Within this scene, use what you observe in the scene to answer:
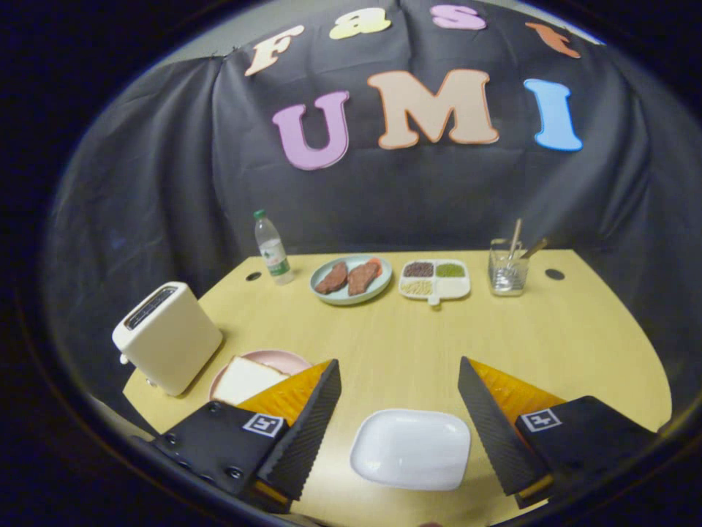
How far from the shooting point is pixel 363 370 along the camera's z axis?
1.174 feet

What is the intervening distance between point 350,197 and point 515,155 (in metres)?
0.523

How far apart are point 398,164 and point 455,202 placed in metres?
0.213

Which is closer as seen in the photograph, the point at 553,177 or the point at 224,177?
the point at 553,177

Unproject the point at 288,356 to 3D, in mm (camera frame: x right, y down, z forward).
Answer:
(-118, 184, 386)

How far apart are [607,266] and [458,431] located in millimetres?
710

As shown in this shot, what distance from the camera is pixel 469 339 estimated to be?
0.360 metres

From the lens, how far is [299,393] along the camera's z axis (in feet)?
0.329

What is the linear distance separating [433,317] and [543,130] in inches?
26.33

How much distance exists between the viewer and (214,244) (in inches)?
35.06

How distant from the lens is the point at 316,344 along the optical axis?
0.435 m

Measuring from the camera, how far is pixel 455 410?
247 mm

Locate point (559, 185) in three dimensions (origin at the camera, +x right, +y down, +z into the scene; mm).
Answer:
(586, -280, 465)

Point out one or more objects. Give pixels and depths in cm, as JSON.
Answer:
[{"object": "desk", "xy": [572, 345], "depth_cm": 26.0}, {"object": "pink plate", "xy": [286, 359], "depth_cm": 38.2}]

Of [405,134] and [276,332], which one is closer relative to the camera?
[276,332]

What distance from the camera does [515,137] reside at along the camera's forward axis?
0.459 meters

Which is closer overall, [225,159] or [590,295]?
[590,295]

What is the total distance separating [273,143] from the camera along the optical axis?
718 mm
